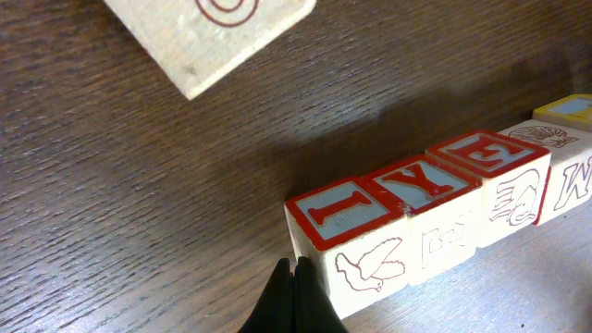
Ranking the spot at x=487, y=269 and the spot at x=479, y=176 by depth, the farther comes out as the spot at x=487, y=269.
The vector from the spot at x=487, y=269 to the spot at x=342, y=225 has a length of 141 millimeters.
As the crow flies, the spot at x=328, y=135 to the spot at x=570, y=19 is 115 millimeters.
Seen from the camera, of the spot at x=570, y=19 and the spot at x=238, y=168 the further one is the spot at x=570, y=19.
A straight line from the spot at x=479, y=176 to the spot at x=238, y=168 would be 78 millimeters long.
